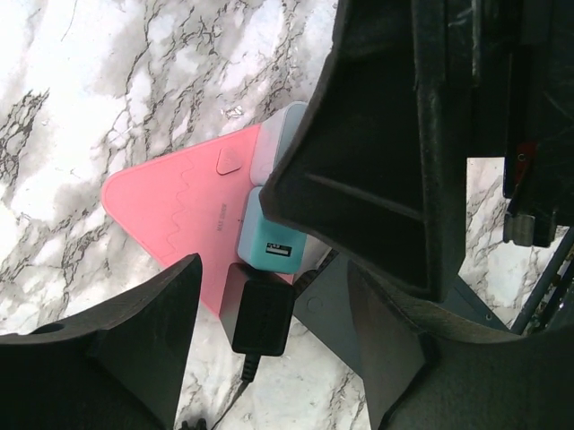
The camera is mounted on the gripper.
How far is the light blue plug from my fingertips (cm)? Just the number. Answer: 1.8
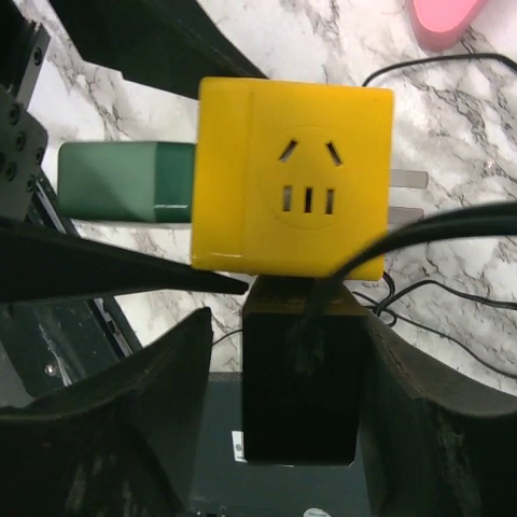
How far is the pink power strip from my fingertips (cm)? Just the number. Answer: 18.7
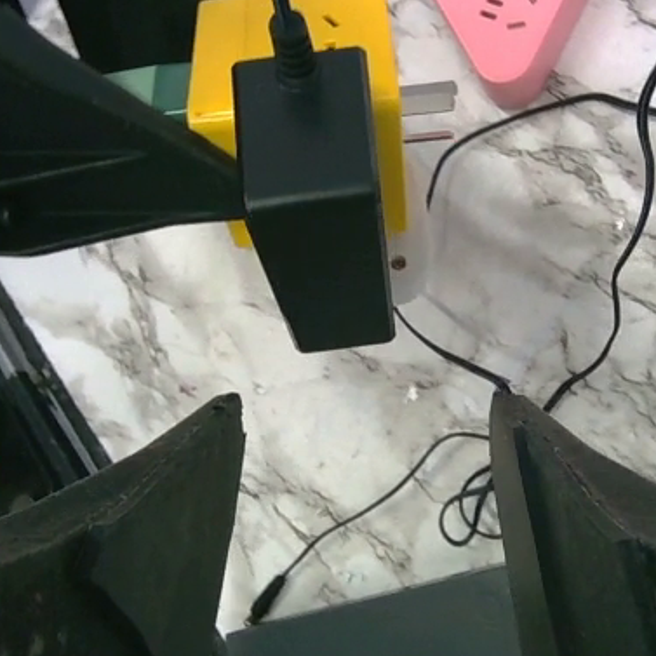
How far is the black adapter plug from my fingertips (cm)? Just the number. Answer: 5.3
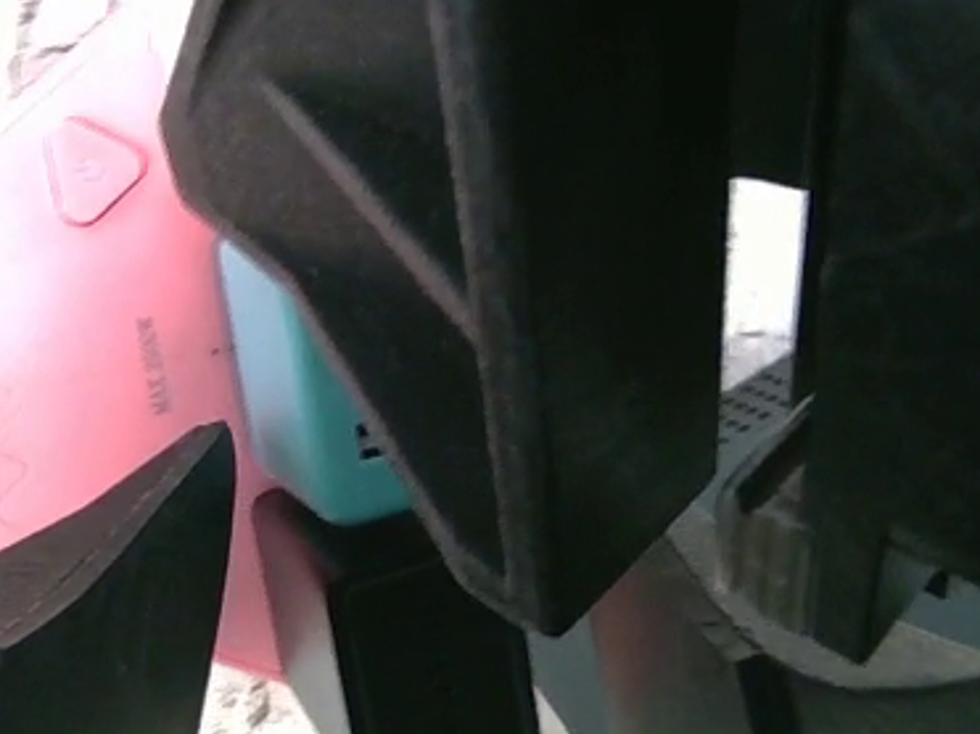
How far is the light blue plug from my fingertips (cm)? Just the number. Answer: 2.2
